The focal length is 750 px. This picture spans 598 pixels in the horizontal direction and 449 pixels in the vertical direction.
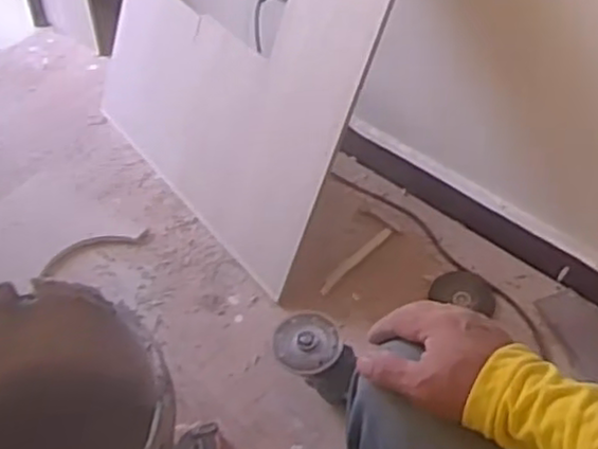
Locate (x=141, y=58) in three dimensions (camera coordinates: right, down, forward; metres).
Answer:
(-0.290, -0.309, 1.429)

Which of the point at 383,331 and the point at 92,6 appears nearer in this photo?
the point at 383,331

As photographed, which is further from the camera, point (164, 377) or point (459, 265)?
point (459, 265)

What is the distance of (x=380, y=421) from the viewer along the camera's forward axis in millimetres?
574

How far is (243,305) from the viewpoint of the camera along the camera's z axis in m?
1.199

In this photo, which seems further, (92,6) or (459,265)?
(92,6)

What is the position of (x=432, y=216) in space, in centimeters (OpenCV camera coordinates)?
(23.4, -1.4, 130.0)

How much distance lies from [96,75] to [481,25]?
2.873ft

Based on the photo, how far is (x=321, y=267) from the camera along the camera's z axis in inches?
47.03

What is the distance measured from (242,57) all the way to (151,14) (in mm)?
291

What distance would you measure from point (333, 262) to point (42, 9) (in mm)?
1027

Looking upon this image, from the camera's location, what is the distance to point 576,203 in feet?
3.602

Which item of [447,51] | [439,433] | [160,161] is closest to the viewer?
[439,433]

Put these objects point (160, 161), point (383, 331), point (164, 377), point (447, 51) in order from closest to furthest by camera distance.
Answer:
point (383, 331) < point (164, 377) < point (447, 51) < point (160, 161)

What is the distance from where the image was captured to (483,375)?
0.514 m

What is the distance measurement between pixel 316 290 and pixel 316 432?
0.245 metres

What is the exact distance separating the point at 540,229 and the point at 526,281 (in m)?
0.084

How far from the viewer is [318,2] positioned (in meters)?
1.047

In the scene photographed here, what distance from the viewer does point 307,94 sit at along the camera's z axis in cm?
109.2

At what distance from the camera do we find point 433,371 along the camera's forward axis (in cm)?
53.3

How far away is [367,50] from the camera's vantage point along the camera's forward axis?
0.985 m

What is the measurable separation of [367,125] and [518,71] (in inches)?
12.03

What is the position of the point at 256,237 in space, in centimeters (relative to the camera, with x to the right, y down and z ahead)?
(-6.4, 2.0, 121.1)
